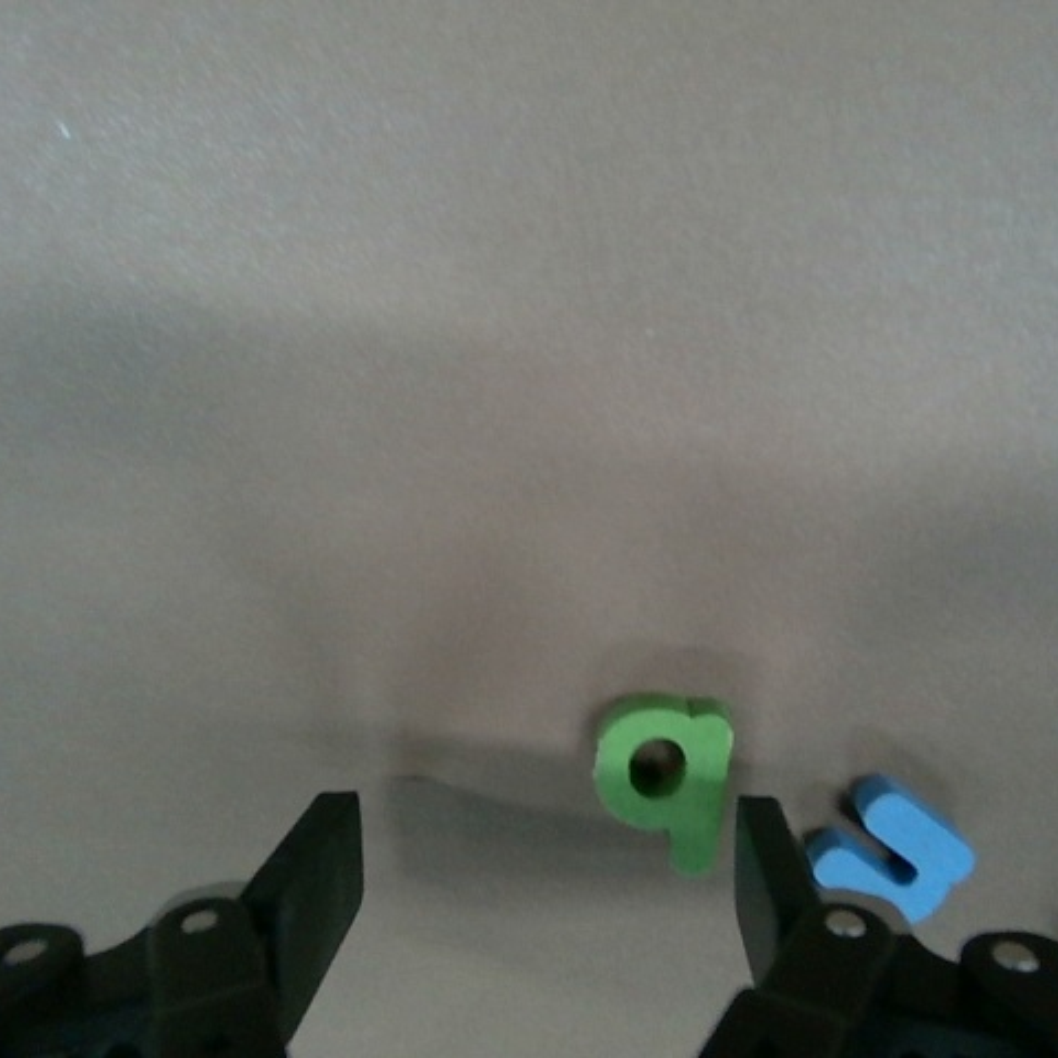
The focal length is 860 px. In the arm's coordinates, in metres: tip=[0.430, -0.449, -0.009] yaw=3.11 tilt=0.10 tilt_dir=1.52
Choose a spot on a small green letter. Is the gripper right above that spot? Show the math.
Small green letter: at (664, 743)
Going straight down, the gripper lands at: (546, 861)
Offset right in the image ~ 0.022 m
Offset up in the image ~ 0.026 m
Image right, in the arm's axes = (cos(yaw), sin(yaw)) = (cos(3.11), sin(3.11)) = (-1.000, 0.032)
Image up, in the arm's axes = (-sin(yaw), cos(yaw)) = (-0.032, -1.000)
Move = offset right * image right + offset up * image up = 0.022 * (-1.000, 0.032) + 0.026 * (-0.032, -1.000) = (-0.023, -0.025) m
New position = tip + move = (0.430, -0.449) + (-0.023, -0.025) = (0.407, -0.474) m
Length of the move = sqrt((-0.023)**2 + (-0.025)**2) = 0.034 m
Lined up (within 0.02 m)? 0.034 >= 0.02, so no
